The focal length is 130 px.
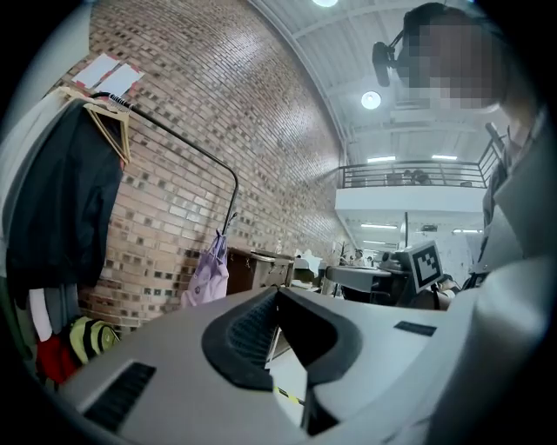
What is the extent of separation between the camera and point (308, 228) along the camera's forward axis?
2.281 m

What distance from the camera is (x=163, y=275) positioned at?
0.656 meters

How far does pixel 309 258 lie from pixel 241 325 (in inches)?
47.37

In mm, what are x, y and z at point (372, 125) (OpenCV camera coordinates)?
(3640, -3764, 3778)

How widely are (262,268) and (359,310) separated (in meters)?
0.816

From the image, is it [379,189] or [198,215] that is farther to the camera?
[379,189]

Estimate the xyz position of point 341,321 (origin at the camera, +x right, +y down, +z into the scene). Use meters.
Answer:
(0.034, 0.054, 0.057)

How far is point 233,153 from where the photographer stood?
104.0 centimetres

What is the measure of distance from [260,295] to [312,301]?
0.132ft

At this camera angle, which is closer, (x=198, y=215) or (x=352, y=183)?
(x=198, y=215)

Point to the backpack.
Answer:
(91, 338)

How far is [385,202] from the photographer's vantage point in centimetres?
291.5

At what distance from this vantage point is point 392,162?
3.176 m

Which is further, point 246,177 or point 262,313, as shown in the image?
point 246,177

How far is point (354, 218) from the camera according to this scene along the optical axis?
13.876ft

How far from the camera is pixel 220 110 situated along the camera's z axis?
0.874m

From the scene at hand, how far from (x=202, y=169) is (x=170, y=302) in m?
0.974

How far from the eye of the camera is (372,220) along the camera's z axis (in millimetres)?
4119
